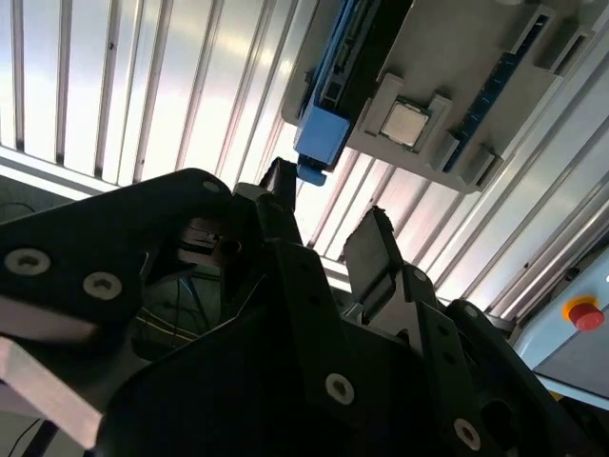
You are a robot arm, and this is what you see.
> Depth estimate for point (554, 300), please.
40.9 centimetres
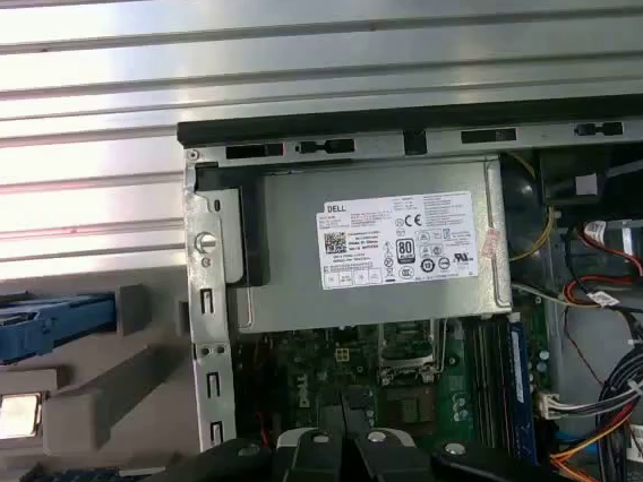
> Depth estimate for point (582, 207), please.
32.7 centimetres
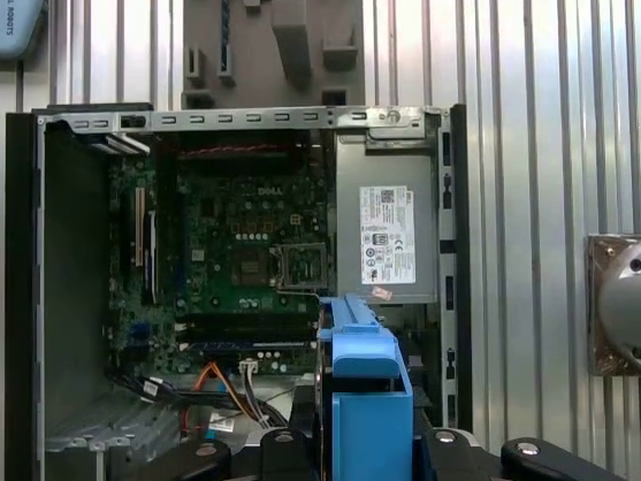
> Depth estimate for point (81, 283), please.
44.0 centimetres
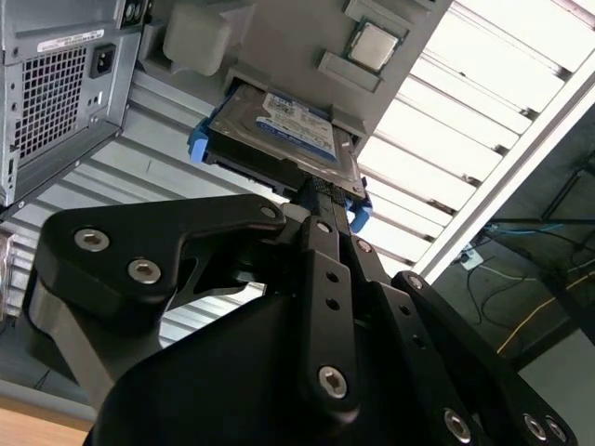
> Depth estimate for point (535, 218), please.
126.2 centimetres
